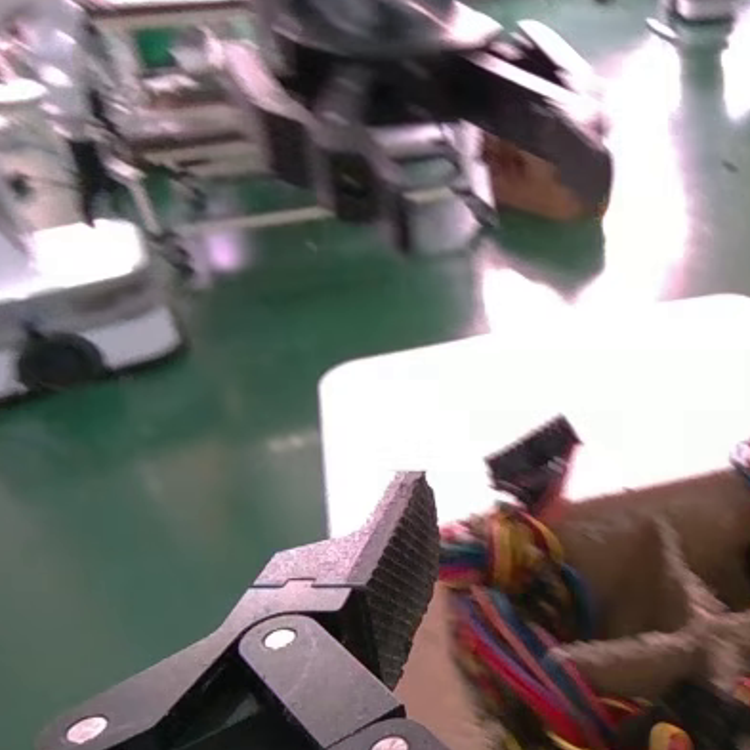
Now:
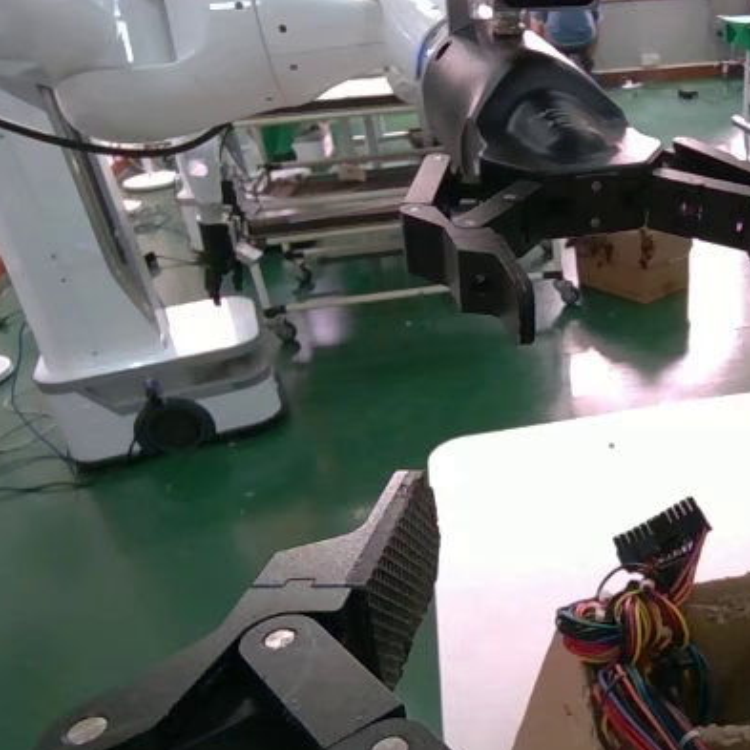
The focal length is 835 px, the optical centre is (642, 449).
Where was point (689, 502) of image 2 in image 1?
[561, 419]
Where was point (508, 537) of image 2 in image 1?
[407, 463]
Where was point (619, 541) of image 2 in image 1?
[492, 460]
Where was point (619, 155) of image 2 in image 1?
[443, 35]
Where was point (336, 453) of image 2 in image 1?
[240, 384]
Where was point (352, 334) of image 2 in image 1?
[254, 259]
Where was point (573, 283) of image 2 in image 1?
[486, 200]
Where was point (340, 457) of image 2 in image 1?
[245, 388]
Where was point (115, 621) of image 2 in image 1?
[9, 568]
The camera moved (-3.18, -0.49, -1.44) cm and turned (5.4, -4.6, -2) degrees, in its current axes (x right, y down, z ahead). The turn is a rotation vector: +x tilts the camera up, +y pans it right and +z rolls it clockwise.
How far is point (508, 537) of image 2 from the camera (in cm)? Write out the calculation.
In image 1: (407, 463)
Lens distortion: small
Without the rotation = (407, 463) rotated by (-5.4, 4.6, 2) degrees = (475, 534)
Shift in x = 475 - 508 = -33 px
Pixels from centre = 475 - 642 = -167 px
Depth = (focal length * move right - pixels from centre * move ahead) / shift = (835 * (-3.18) - (-167) * (-1.44)) / (-33) = (-2655.3 - 240.48) / (-33) = -2895.78 / (-33) = 87.8 cm
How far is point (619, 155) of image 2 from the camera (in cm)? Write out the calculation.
In image 1: (443, 35)
Lens distortion: small
Without the rotation = (443, 35) rotated by (-5.4, 4.6, 2) degrees = (532, 129)
Shift in x = 532 - 619 = -87 px
Pixels from centre = 532 - 642 = -110 px
Depth = (focal length * move right - pixels from centre * move ahead) / shift = (835 * (-3.18) - (-110) * (-1.44)) / (-87) = (-2655.3 - 158.4) / (-87) = -2813.7 / (-87) = 32.3 cm
